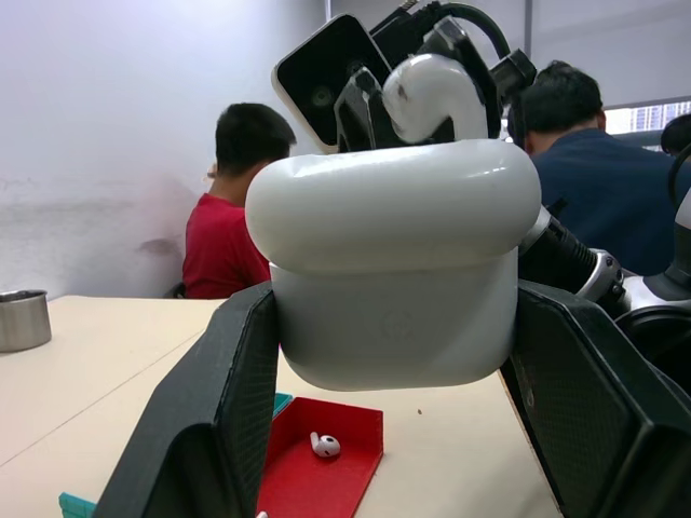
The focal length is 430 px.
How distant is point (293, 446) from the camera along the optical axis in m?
0.343

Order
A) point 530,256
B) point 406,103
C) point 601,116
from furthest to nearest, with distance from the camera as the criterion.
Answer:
point 601,116 > point 530,256 > point 406,103

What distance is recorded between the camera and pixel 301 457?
0.334 meters

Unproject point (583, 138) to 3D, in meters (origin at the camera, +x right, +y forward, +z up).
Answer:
(0.507, 0.897, 0.257)

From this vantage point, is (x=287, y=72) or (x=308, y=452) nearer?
(x=287, y=72)

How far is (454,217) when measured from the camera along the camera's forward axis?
0.245 feet

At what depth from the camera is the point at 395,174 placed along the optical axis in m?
0.076

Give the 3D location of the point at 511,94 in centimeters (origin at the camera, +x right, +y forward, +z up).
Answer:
(6.3, 16.1, 6.3)

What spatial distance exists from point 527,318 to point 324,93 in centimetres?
14.0

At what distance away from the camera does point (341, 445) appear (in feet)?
1.125

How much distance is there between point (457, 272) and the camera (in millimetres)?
83

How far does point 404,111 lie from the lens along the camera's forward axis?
14.5 cm

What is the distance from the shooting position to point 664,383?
0.061 meters

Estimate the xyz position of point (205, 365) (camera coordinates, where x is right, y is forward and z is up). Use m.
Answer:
(-0.022, 0.066, -0.017)

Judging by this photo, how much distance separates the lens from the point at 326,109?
18.8 cm

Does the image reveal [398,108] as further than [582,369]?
Yes

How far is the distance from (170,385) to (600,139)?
1.035 metres

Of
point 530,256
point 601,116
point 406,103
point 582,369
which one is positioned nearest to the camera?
point 582,369

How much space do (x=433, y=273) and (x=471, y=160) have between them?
0.023 meters

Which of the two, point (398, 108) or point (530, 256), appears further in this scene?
point (530, 256)

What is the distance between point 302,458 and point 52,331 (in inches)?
23.78
